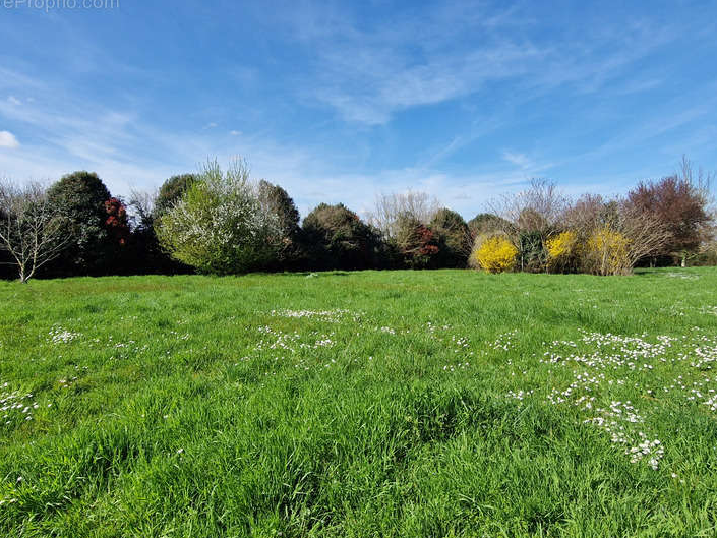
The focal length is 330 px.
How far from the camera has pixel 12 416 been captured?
3202 mm

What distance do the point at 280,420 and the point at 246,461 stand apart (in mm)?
491

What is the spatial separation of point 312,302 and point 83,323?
4.96 m

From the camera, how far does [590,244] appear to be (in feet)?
78.6

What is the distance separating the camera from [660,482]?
2.22 meters

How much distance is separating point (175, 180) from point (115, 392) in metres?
25.8

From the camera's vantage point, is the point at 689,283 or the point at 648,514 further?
the point at 689,283

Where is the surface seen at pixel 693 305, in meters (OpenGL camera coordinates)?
(8.43, -0.93, -8.60)

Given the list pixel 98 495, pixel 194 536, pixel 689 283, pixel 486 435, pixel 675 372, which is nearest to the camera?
pixel 194 536

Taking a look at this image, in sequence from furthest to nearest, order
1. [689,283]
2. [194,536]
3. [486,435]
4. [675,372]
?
1. [689,283]
2. [675,372]
3. [486,435]
4. [194,536]

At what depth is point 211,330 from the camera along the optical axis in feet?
19.9

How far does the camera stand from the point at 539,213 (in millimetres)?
27140

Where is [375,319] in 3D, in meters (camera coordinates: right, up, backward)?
(0.35, -1.08, -6.96)

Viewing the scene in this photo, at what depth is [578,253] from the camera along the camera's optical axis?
2482cm

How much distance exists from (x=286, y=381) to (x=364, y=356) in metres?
1.38

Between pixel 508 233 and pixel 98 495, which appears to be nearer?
pixel 98 495

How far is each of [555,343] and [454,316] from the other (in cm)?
214

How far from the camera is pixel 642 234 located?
22.5m

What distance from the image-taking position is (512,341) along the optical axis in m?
5.34

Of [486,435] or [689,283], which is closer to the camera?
[486,435]

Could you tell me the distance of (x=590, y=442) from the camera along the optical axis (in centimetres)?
264

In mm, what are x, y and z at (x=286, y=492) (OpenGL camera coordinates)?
(-485, -1490, -2166)

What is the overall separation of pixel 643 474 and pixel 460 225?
37.7 m
